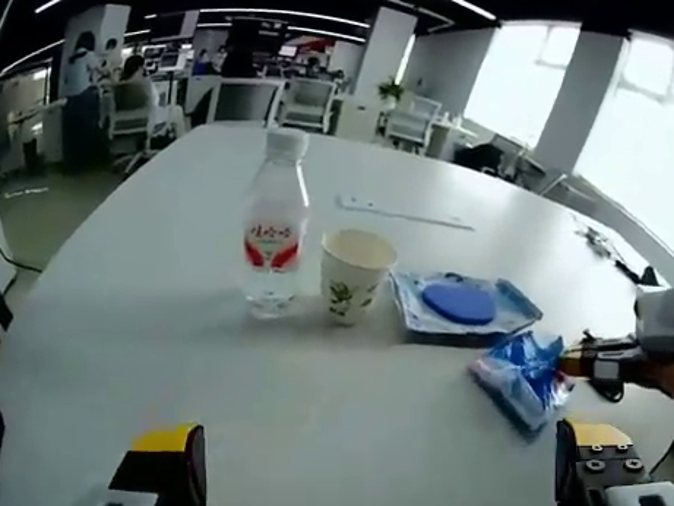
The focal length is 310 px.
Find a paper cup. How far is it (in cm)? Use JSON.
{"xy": [356, 275], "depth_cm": 27.1}
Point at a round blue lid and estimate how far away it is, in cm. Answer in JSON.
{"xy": [462, 301], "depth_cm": 38.2}
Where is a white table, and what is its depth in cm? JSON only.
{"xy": [165, 375], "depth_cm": 21.3}
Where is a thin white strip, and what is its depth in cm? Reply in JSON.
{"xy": [407, 214], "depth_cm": 58.9}
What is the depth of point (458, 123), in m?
3.185
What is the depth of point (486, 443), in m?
0.247
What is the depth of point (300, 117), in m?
2.639
